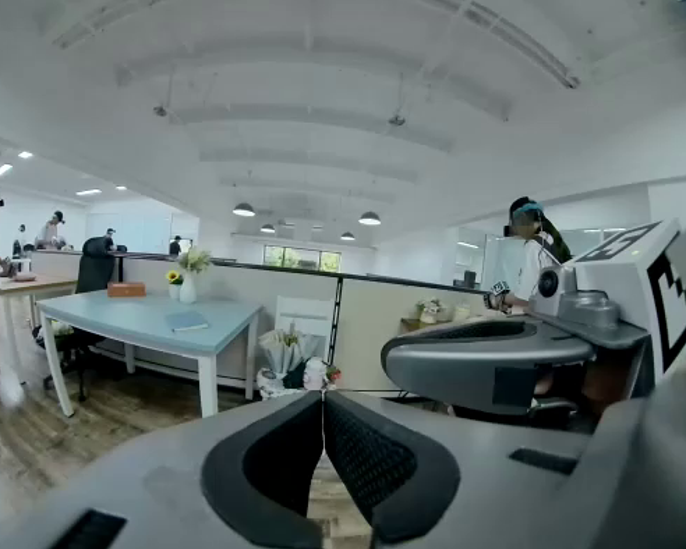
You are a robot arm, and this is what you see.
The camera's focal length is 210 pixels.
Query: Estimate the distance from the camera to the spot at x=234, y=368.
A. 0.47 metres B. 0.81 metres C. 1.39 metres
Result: C
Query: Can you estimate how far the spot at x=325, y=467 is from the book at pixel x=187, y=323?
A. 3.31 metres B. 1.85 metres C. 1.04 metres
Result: C
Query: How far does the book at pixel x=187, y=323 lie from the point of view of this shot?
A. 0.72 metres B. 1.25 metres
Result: A
